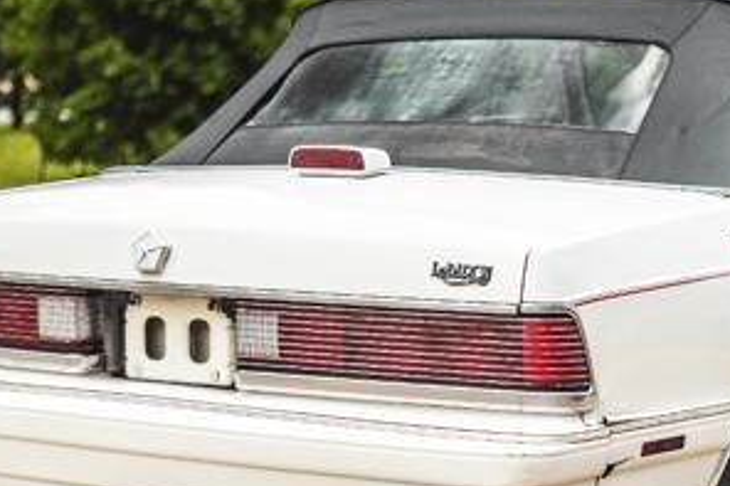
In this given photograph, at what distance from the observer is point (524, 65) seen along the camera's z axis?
18.5 ft

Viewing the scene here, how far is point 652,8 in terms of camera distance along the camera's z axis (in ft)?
18.5

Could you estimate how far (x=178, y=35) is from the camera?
2310cm

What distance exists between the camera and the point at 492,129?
545cm

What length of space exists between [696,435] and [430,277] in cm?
73

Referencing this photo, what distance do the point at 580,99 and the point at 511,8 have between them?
0.45 meters

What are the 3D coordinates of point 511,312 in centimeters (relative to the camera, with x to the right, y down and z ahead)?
(29, 14, 430)

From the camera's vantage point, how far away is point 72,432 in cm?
471

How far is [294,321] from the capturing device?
457cm

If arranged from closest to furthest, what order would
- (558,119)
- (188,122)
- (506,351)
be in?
(506,351) → (558,119) → (188,122)

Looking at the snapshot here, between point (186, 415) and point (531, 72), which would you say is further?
point (531, 72)

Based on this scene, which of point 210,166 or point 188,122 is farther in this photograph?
point 188,122

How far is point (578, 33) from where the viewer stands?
18.5 ft

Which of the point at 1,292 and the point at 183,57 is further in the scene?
the point at 183,57

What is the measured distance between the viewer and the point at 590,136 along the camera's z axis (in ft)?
17.5

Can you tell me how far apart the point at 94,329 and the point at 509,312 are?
105 cm

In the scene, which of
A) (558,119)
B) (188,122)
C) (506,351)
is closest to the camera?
(506,351)

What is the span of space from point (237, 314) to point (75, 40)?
1956 cm

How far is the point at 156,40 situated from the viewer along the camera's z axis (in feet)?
76.0

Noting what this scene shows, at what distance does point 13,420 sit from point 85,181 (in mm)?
866

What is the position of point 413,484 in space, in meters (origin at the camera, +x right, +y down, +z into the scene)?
(0.10, 0.48, 4.32)

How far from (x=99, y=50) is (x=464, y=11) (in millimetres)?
17379

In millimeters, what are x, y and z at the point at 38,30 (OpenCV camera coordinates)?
(-3581, -2326, 24258)
